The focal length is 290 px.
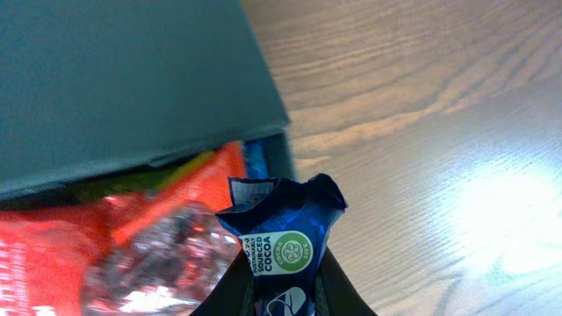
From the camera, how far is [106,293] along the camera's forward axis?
0.440 ft

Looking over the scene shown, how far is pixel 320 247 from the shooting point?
0.074 meters

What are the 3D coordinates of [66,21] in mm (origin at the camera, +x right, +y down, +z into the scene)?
(-130, -82, 169)

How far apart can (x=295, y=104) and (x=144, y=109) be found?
0.440 ft

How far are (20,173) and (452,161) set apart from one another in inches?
14.00

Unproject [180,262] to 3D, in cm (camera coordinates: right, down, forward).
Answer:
(-5.3, 5.4, 14.6)

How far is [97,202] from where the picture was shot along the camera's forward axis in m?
0.158

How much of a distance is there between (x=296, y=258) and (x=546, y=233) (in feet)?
1.457

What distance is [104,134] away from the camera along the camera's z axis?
144 millimetres

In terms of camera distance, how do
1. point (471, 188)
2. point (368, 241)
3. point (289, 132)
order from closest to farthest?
point (289, 132)
point (368, 241)
point (471, 188)

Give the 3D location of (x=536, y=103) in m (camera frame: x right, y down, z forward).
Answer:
(0.314, -0.069, 0.350)

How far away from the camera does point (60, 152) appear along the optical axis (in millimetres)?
136

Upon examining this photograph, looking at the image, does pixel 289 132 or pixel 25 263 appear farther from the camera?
pixel 289 132

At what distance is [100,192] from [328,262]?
5.68 inches

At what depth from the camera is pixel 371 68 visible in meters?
0.277

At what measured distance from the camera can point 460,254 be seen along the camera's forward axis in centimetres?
31.6

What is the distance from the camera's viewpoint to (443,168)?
30.7 centimetres

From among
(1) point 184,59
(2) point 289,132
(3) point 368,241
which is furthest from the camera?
(3) point 368,241

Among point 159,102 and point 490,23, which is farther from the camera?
point 490,23

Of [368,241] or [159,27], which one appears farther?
[368,241]

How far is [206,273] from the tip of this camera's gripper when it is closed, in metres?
0.073

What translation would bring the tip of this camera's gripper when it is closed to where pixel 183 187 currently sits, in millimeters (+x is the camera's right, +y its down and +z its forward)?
(-52, -19, 55)

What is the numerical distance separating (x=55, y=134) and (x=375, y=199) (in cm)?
25.3

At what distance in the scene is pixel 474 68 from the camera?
31.8 centimetres

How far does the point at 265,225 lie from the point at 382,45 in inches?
10.50

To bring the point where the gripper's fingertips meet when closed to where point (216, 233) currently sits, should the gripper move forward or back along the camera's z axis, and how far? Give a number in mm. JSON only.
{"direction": "forward", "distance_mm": 56}

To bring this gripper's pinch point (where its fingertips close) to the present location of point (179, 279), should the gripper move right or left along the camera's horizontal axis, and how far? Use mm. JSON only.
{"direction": "left", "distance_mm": 53}
